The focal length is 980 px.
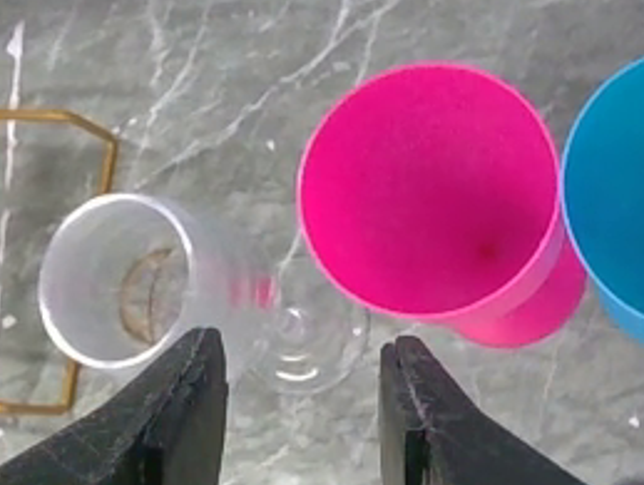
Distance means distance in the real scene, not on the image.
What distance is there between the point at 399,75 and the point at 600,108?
6.5cm

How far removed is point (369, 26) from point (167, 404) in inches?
16.37

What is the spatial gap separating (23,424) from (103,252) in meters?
0.226

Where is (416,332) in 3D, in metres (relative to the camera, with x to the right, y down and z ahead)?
(0.045, 0.043, 0.468)

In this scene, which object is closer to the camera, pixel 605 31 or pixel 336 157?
pixel 336 157

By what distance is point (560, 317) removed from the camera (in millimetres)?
444

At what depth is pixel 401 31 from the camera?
49.7cm

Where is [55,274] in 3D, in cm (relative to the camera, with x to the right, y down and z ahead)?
(-9.0, 1.1, 33.3)

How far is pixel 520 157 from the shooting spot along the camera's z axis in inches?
13.70

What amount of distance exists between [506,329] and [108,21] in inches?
11.26

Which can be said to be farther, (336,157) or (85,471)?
(336,157)

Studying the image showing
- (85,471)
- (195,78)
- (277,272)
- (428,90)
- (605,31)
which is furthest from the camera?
(195,78)

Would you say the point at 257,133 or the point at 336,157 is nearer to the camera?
the point at 336,157

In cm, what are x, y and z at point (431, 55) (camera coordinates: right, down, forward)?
(5.5, -9.4, 48.9)

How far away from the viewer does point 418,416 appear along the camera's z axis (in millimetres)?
105

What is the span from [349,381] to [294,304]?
4.8cm

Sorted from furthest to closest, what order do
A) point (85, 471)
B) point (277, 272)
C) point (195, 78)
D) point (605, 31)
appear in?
point (195, 78), point (277, 272), point (605, 31), point (85, 471)

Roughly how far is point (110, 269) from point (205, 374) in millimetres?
230

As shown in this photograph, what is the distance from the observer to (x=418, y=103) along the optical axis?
0.331 metres

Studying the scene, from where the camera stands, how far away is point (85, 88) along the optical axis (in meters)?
0.554

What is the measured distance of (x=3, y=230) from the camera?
0.556m

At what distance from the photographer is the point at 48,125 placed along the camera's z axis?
1.832ft

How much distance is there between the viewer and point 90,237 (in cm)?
33.7
